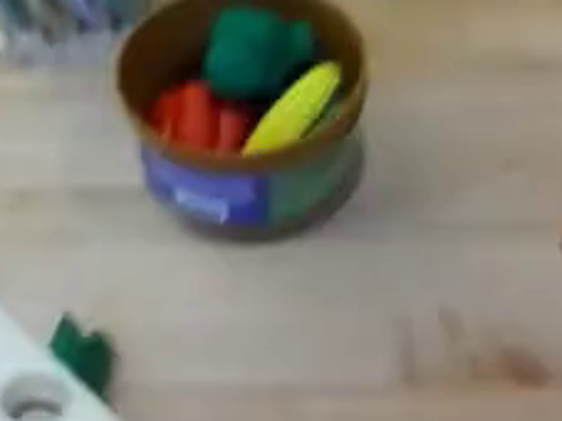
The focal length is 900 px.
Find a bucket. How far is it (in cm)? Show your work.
Position in the image: (263, 194)
Endpoints: (127, 110), (360, 110)
Size in pixels = 360 - 127 = 233 px
Real size ≈ 13.4 cm
Depth = focal length × real size / size in pixels = 900 × 13.4 / 233 = 51.8 cm
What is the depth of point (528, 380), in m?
0.46
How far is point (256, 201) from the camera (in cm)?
49.0
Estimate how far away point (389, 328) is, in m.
0.49
